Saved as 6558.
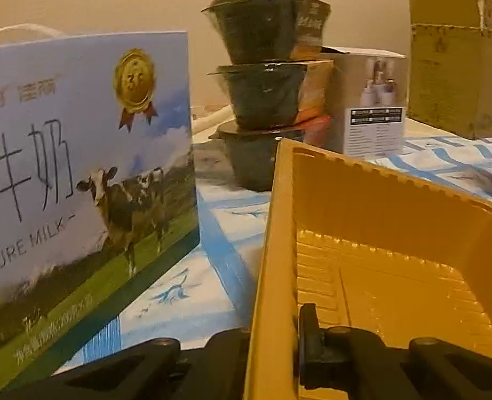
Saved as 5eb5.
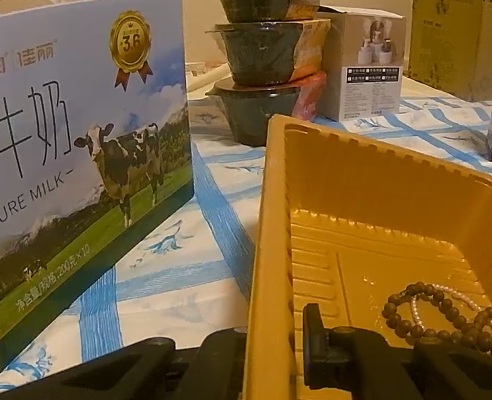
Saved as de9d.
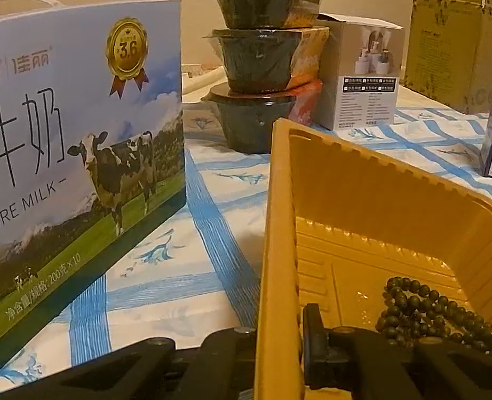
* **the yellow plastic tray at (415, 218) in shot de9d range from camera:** 0.315m
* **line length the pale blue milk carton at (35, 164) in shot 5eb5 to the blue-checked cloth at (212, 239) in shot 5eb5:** 0.163m
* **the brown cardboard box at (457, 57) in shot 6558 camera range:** 0.836m
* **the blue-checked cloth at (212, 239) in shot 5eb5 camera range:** 0.339m
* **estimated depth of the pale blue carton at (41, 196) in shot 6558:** 0.218m
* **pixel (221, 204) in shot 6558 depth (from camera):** 0.491m
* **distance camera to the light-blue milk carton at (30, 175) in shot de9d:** 0.225m
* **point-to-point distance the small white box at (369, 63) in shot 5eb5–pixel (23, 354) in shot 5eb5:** 0.615m
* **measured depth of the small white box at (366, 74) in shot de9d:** 0.610m
